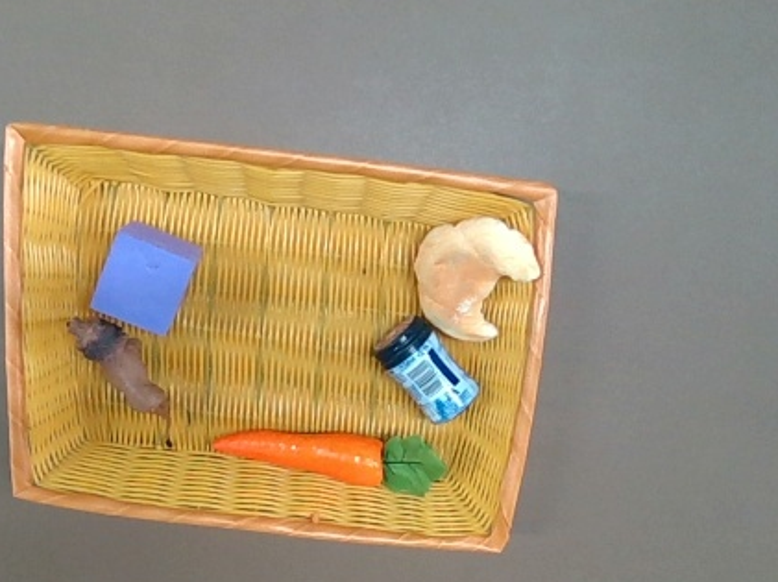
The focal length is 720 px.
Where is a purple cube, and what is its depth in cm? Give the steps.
Location: (148, 270)
Edge pixels: (126, 321), (164, 231)
Size in pixels = sqrt((164 - 126)^2 + (321 - 231)^2) = 98 px
Actual size: about 7.4 cm
Distance from the camera = focal length * actual size / size in pixels = 720 * 7.4 / 98 = 54.4 cm
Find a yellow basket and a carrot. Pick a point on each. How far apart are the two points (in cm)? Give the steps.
Yellow basket: pixel (309, 239), depth: about 56.9 cm
Carrot: pixel (340, 455), depth: about 58.0 cm
Offset in the image plane: about 17.5 cm
Depth offset = 58.0 - 56.9 = 1.1 cm
Distance = sqrt(offset in the image plane^2 + depth offset^2) = sqrt(17.5^2 + 1.1^2) = 17.5 cm
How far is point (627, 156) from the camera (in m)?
0.56
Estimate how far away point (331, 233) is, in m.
0.57
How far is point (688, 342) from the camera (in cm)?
58.7
